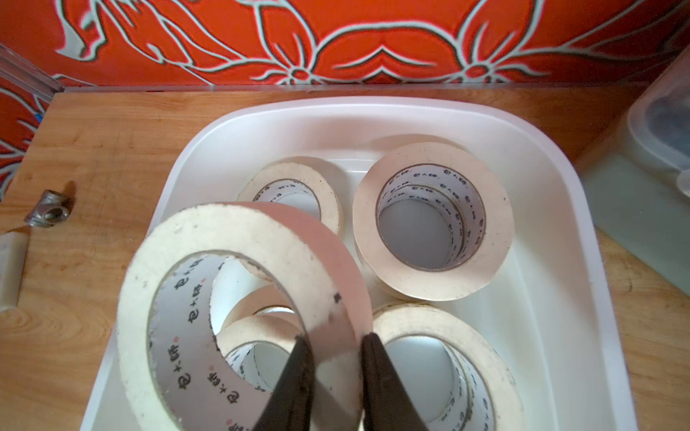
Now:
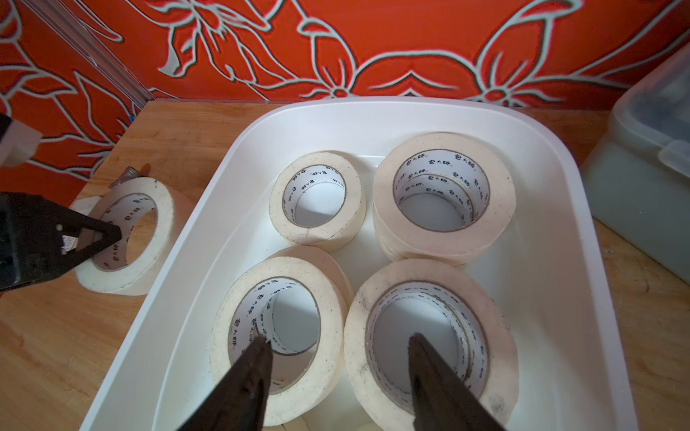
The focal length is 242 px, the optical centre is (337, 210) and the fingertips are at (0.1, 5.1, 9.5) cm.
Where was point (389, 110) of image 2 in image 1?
[364, 114]
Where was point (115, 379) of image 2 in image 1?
out of view
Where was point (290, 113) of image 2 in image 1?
[244, 120]
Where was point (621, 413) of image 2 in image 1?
out of view
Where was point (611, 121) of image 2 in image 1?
[622, 131]
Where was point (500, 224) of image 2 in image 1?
[498, 258]
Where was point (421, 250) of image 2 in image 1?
[413, 295]
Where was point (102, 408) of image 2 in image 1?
out of view
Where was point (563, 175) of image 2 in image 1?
[568, 198]
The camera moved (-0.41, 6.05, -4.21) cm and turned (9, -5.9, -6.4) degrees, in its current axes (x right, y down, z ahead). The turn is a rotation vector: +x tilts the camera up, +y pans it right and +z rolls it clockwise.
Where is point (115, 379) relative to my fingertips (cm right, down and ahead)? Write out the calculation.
In image 1: out of view, so can't triangulate
Estimated depth: about 19.9 cm
Right of the camera: about -18.3 cm
Down from the camera: about 13.0 cm
From the fingertips = (right, down, depth) - fingertips = (-18.3, 13.0, 19.9) - (0.1, 5.1, 9.5) = (-18.4, 7.9, 10.4) cm
Between the fingers? no
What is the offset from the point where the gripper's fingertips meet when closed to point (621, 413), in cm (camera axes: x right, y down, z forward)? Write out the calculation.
In image 1: out of view, so can't triangulate
Estimated depth: about 12.2 cm
Right of the camera: about 14.3 cm
Down from the camera: about 9.6 cm
From the fingertips = (right, down, depth) - fingertips = (14.3, 9.6, 12.2) - (0.1, 5.1, 9.5) = (14.2, 4.5, 2.7) cm
Between the fingers? no
